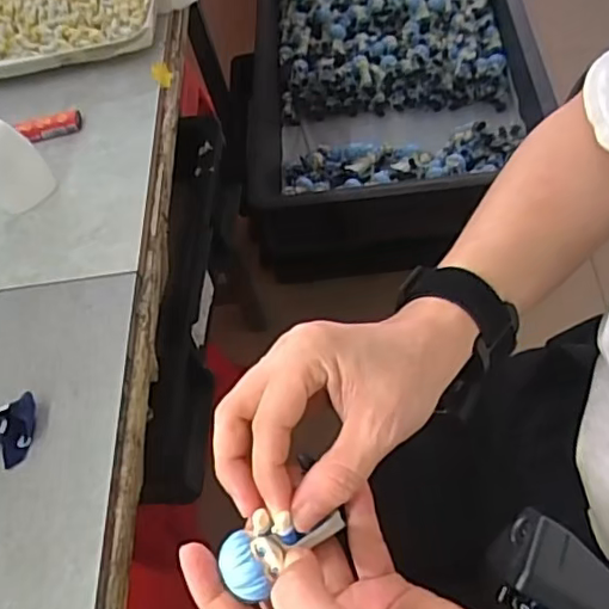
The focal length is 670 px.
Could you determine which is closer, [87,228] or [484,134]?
[87,228]

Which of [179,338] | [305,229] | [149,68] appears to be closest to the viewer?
[149,68]

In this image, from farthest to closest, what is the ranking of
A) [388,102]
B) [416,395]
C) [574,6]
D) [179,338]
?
1. [574,6]
2. [388,102]
3. [179,338]
4. [416,395]

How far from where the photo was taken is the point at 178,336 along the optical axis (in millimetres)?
618

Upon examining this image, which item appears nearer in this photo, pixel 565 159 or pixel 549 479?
pixel 565 159

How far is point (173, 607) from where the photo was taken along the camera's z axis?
0.747m

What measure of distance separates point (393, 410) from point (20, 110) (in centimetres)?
41.0

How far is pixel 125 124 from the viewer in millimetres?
504

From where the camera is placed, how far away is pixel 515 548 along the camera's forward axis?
27.0 cm

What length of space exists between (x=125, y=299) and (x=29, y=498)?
12.8 cm

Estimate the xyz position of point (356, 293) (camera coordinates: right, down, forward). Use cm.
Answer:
(10.1, -2.4, 131.4)

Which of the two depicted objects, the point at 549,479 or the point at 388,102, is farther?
the point at 388,102

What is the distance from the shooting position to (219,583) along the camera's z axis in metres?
0.282

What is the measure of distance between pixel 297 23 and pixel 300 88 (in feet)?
0.480

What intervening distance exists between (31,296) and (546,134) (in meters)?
0.335

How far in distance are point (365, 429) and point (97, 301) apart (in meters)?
0.217

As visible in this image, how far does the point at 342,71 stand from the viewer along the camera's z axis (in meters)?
1.026

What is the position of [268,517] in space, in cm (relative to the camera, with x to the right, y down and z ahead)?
(-1.5, 8.8, 28.4)

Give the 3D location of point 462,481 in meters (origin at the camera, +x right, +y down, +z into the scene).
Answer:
(0.130, 0.144, 0.561)

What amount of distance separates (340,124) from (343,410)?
0.820 meters

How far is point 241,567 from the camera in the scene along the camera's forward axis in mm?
279

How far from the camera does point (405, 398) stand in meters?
0.293

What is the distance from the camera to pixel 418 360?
0.980ft
